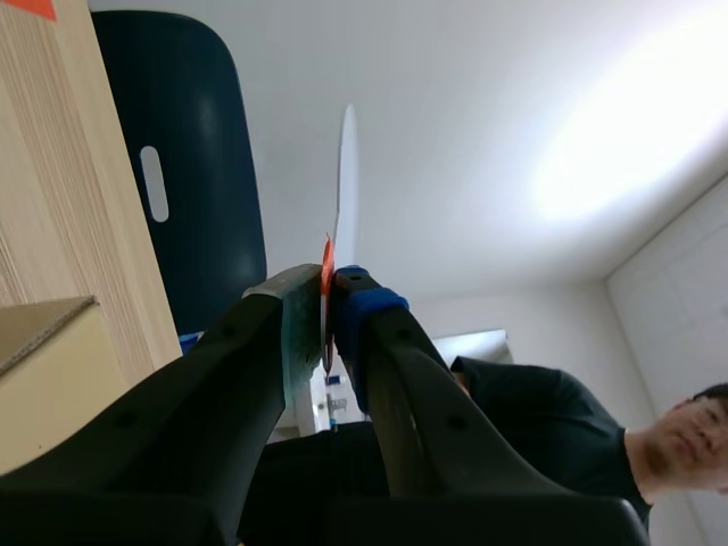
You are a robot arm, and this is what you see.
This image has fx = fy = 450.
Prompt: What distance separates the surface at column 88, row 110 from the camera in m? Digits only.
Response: 0.38

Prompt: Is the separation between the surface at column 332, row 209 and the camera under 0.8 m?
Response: No.

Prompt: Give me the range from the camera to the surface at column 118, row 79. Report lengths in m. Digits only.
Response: 0.56

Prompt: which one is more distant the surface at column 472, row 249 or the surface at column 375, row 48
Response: surface at column 472, row 249

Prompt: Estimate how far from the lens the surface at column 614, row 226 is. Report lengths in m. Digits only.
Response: 2.15

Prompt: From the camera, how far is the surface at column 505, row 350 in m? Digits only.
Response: 2.75

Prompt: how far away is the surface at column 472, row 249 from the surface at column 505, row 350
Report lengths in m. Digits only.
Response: 0.90

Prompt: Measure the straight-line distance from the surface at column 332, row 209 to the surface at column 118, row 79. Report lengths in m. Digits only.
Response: 1.16

